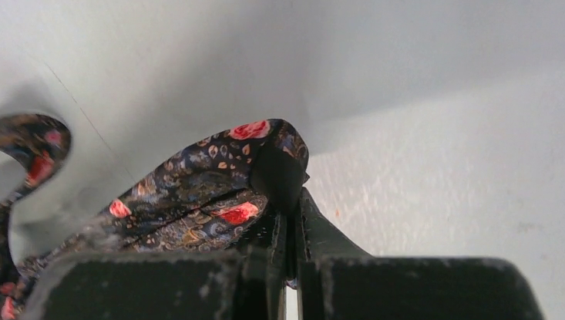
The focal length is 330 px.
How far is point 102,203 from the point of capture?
244mm

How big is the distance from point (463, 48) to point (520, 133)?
4.8 cm

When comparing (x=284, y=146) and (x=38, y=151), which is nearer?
(x=284, y=146)

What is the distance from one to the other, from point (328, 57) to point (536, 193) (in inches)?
4.73

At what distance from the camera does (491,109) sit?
0.144 metres

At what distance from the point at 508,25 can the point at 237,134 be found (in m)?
0.121

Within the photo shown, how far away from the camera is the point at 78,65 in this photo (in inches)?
7.70

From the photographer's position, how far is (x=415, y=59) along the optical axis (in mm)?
144

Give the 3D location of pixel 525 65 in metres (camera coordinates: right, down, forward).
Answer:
(0.102, -0.040, 0.133)

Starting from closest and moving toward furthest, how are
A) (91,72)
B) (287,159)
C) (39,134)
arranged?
(287,159)
(91,72)
(39,134)

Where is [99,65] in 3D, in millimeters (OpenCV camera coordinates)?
(-105, -55, 191)

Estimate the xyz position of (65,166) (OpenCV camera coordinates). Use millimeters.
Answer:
(-153, 4, 238)

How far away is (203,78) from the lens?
0.580 ft

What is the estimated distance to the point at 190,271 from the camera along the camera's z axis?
0.034 meters

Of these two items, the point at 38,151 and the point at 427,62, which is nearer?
the point at 427,62

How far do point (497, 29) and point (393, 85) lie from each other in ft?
0.151

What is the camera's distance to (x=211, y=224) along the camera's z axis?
0.600 ft

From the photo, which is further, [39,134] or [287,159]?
[39,134]

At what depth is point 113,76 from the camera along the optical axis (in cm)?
19.2

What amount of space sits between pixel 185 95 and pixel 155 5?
0.047m

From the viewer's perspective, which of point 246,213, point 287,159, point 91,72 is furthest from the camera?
point 91,72

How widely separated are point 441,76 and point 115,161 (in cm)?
20.1

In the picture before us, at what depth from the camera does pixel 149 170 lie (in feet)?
0.711
